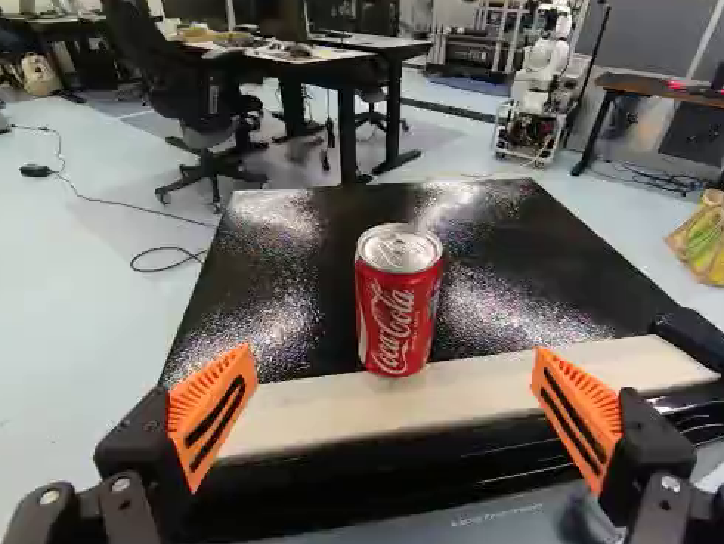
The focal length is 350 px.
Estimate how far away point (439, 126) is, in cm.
359.7
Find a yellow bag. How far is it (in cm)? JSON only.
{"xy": [717, 243], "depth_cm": 167.1}
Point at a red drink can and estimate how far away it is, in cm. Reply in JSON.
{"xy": [399, 308], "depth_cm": 22.0}
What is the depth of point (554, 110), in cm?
267.5
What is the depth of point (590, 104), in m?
2.920
